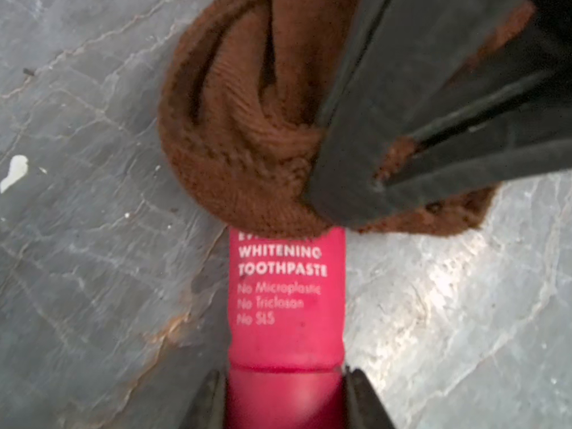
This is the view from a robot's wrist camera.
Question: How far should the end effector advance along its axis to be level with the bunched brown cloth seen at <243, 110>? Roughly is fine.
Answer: 2 centimetres.

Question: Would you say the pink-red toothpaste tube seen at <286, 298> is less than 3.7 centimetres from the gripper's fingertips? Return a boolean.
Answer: True

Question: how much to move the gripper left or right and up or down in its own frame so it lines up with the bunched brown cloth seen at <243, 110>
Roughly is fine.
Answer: Left by 1 centimetre, up by 6 centimetres.

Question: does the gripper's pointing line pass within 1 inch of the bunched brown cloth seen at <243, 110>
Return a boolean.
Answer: False

